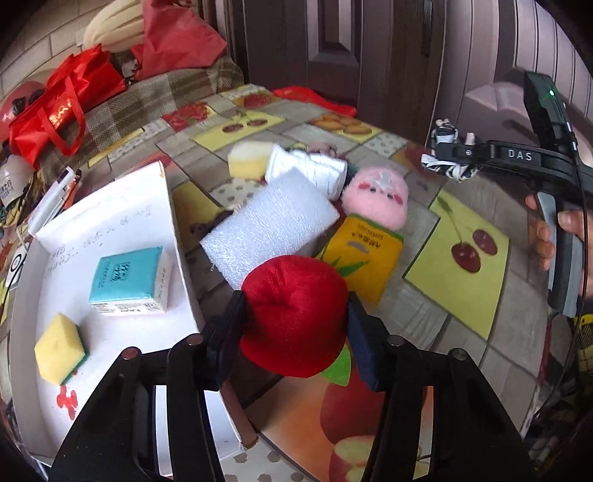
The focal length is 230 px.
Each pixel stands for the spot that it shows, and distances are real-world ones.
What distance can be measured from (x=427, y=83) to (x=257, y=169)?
42.4cm

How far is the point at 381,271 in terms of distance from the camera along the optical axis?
0.492ft

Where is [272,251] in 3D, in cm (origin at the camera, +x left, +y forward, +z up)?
(1.3, 14.9, -0.6)

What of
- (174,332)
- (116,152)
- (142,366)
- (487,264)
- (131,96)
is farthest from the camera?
(131,96)

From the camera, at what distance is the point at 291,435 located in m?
0.104

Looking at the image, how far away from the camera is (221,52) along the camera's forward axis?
1.615 feet

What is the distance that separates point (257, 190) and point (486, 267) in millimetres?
269

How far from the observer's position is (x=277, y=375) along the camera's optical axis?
0.131m

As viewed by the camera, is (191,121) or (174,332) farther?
(191,121)

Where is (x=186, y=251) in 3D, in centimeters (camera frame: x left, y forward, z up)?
(10.0, 19.9, -0.8)

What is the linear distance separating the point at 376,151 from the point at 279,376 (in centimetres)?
30.6

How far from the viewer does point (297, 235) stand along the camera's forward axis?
0.485ft

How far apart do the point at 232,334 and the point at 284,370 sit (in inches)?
1.34

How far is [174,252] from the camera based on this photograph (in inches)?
7.60

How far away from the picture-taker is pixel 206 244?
15.4 cm

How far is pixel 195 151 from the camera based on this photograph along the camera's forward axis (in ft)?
1.077

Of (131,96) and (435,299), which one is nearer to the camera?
(435,299)

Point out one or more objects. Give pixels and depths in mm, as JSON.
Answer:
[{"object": "white tray", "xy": [122, 219], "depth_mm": 229}, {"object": "fruit-print tablecloth", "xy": [460, 293], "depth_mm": 160}]
